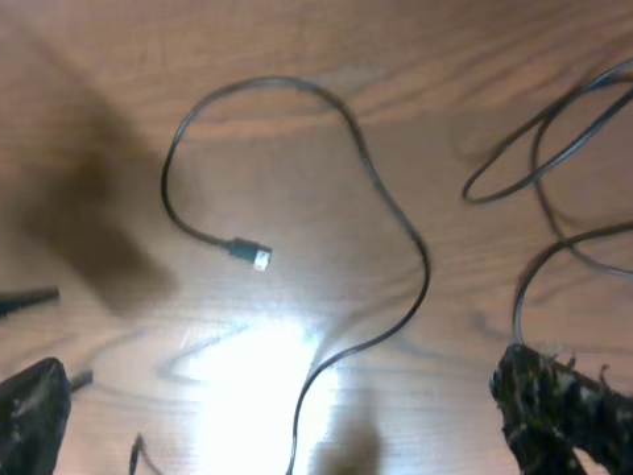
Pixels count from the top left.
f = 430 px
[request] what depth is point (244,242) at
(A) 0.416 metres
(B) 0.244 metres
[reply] (A) 0.416 metres
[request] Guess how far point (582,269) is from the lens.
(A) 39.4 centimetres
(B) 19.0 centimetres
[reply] (A) 39.4 centimetres
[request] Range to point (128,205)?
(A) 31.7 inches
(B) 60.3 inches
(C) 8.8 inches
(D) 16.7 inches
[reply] (D) 16.7 inches
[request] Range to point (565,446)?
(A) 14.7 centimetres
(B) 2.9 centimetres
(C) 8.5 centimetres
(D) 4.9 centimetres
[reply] (C) 8.5 centimetres
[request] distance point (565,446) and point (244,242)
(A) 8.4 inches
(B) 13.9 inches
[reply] (B) 13.9 inches
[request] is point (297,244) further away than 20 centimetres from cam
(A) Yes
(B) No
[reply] (A) Yes
